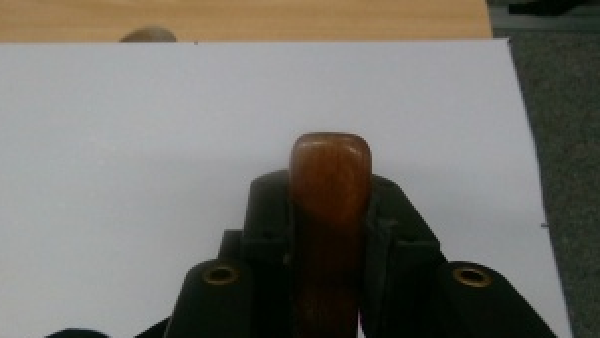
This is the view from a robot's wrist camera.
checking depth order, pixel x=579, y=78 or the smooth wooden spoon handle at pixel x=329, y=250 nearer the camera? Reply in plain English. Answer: The nearer to the camera, of pixel x=579, y=78 and the smooth wooden spoon handle at pixel x=329, y=250, is the smooth wooden spoon handle at pixel x=329, y=250.
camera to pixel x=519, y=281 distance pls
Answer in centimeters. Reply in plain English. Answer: The camera sees pixel x=519, y=281 at a depth of 20 centimeters.
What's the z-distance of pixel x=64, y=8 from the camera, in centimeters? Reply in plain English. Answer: The range from the camera to pixel x=64, y=8 is 36 centimeters.
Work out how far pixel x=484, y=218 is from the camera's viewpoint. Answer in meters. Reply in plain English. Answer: From where the picture was taken, pixel x=484, y=218 is about 0.22 meters away.
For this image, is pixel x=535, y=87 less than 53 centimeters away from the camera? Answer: no
